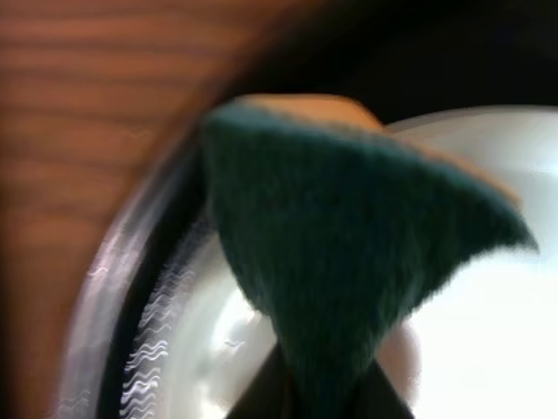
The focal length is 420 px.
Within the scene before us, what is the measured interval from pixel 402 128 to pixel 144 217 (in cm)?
7.9

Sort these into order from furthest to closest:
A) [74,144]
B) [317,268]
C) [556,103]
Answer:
[74,144] → [556,103] → [317,268]

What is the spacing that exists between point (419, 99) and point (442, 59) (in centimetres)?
1.2

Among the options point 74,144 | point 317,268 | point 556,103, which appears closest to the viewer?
point 317,268

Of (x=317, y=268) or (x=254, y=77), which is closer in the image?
(x=317, y=268)

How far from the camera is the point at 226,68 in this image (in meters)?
0.12

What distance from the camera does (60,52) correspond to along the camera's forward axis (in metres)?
0.13

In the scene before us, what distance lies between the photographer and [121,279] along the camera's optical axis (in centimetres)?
13.4

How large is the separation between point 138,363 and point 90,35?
99 mm

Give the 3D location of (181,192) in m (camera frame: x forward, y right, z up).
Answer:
(0.125, -0.028, 0.005)

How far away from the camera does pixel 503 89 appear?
0.352 feet

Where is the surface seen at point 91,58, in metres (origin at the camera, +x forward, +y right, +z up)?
(0.130, -0.055, 0.045)

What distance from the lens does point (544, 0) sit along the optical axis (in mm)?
102

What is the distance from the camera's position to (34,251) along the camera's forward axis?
0.14 m

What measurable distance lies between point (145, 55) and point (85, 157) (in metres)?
0.04

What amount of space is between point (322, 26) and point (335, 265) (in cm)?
7.4

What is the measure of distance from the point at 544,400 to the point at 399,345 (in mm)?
45

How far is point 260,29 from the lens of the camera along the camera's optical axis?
0.12 metres

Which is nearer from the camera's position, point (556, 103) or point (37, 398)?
point (556, 103)

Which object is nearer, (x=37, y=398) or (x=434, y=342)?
(x=434, y=342)

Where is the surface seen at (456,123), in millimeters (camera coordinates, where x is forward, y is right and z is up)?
(109, 48, 23)

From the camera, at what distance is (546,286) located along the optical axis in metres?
0.11

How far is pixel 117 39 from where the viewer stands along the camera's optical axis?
128 millimetres
